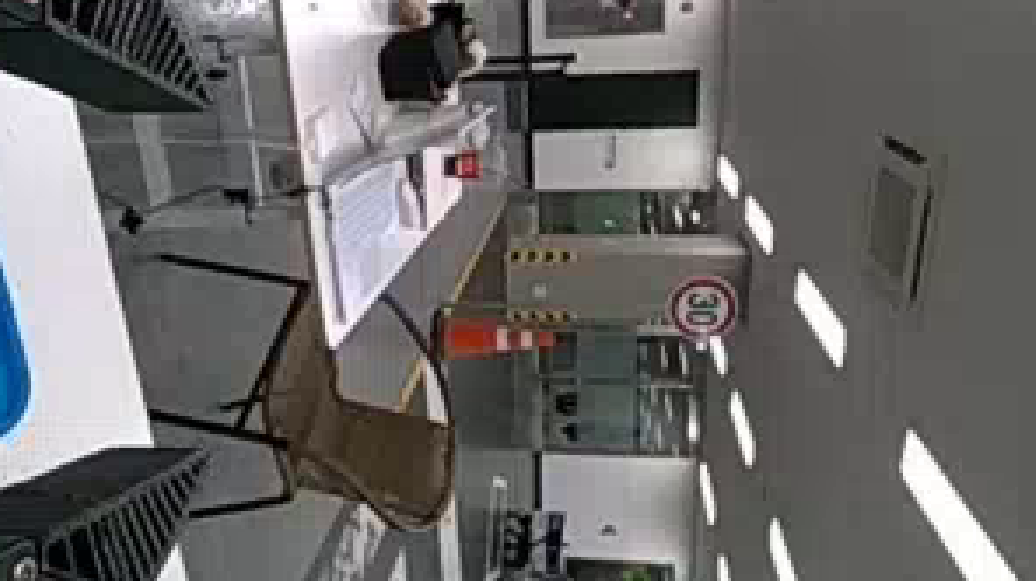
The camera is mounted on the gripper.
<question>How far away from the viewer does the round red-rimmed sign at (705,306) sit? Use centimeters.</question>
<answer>Its depth is about 506.1 cm.</answer>
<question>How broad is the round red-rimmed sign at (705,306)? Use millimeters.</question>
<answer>Around 459 mm, I'd say.</answer>
